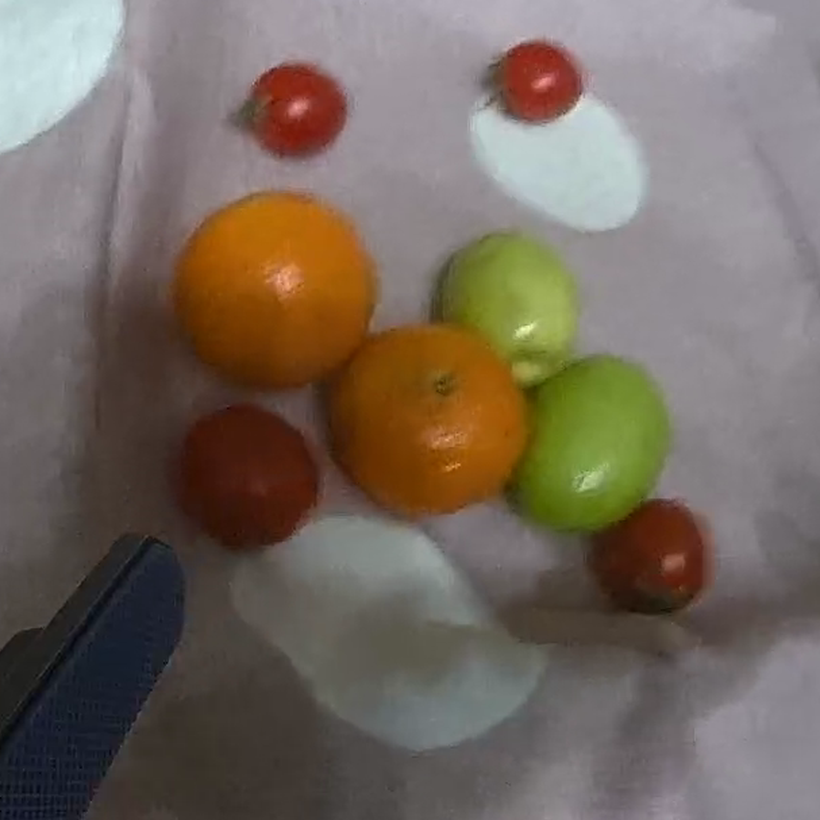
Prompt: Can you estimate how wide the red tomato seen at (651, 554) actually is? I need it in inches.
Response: Roughly 1.2 inches

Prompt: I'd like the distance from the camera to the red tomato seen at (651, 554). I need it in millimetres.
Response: Roughly 191 millimetres

